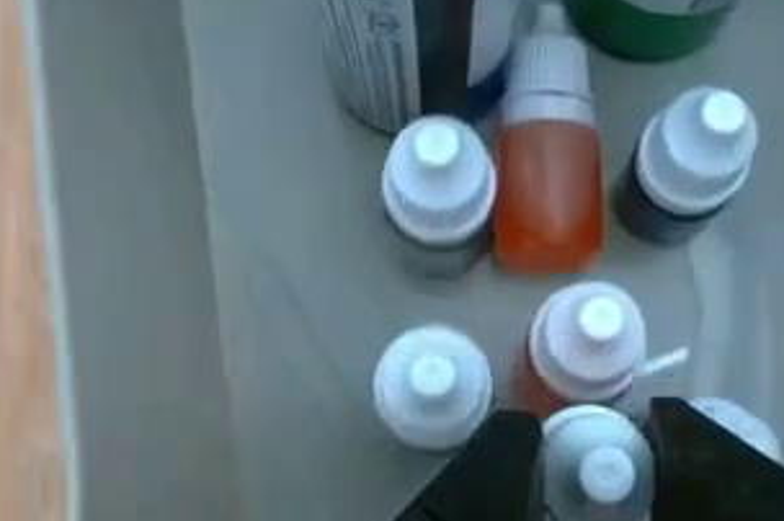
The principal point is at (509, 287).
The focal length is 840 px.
Prompt: What is the position of the small white bottle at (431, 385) expressed in the camera frame? Axes: x forward, y left, z up. Answer in mm.
Response: 115, 11, -13

